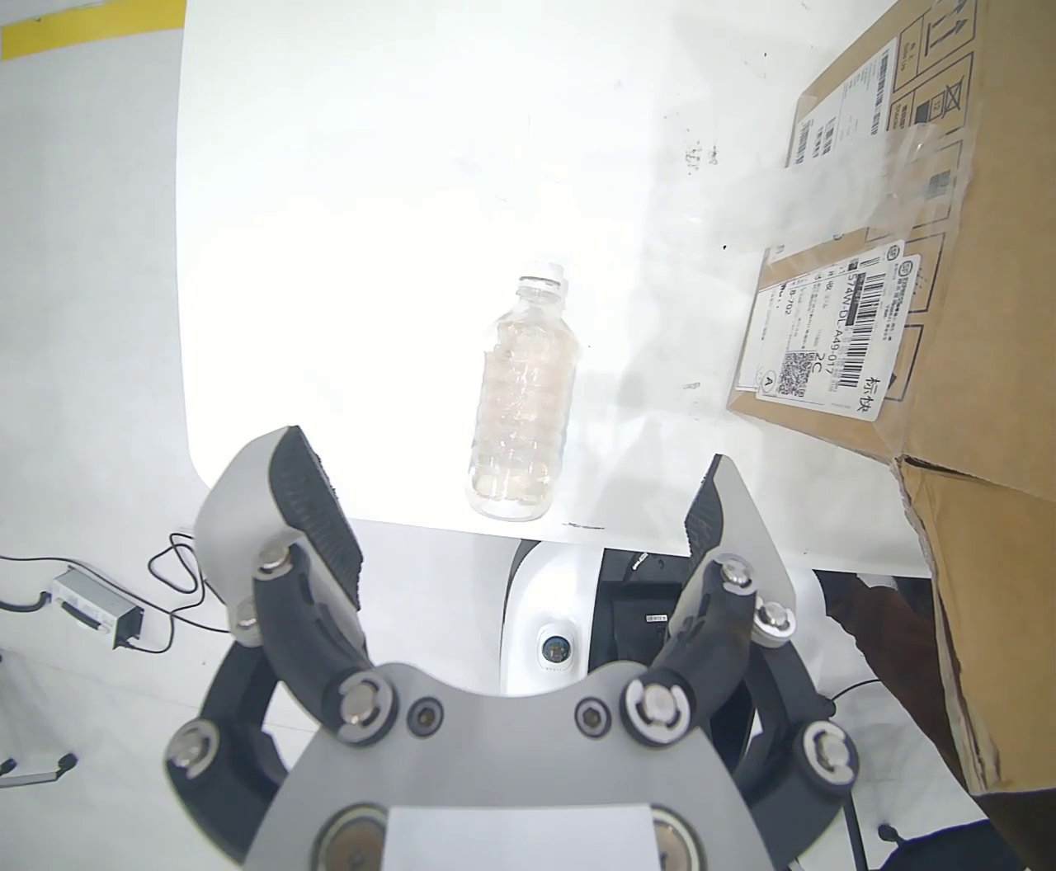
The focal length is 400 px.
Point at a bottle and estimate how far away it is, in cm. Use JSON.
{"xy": [533, 352], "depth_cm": 26.4}
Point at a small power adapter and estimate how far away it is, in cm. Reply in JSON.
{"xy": [96, 606], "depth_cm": 105.1}
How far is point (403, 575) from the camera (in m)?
1.056
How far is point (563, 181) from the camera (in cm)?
28.6
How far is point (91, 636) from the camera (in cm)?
114.5
